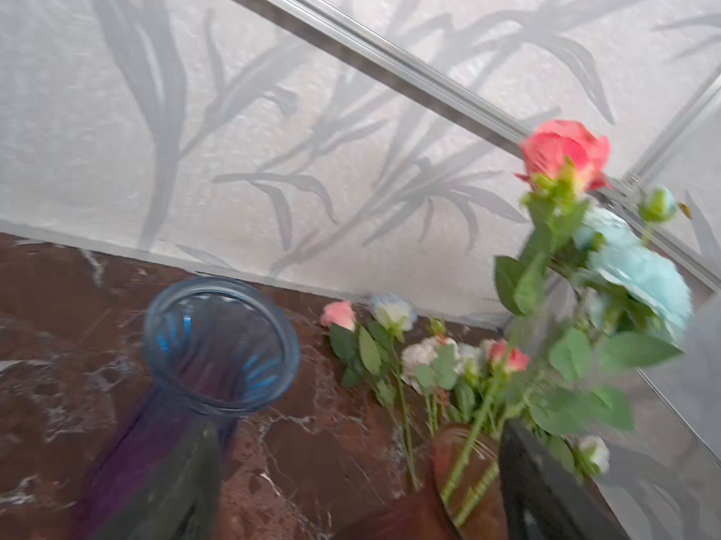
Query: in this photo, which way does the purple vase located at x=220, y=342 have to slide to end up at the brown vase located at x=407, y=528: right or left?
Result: right
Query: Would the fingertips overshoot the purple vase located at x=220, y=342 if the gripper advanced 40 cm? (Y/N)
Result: Y
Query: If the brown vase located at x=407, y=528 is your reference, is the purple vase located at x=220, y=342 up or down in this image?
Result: up
